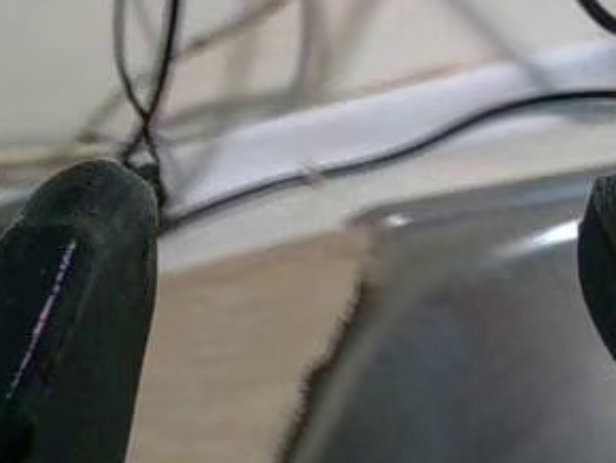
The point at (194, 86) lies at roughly 51 cm from the camera.
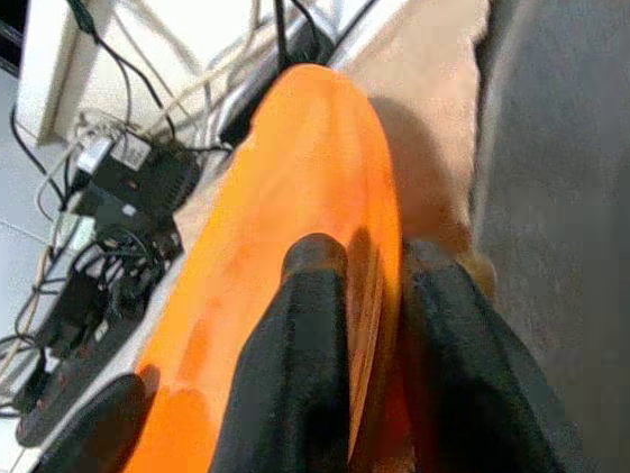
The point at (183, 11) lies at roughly 43 cm from the camera.
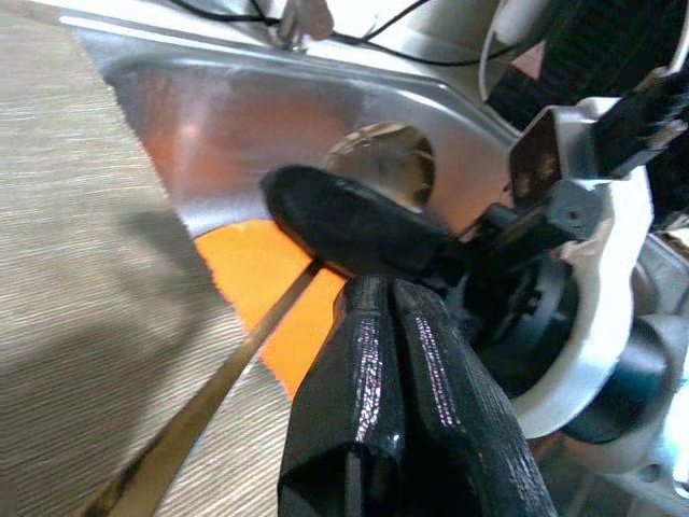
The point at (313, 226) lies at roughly 15 cm from the camera.
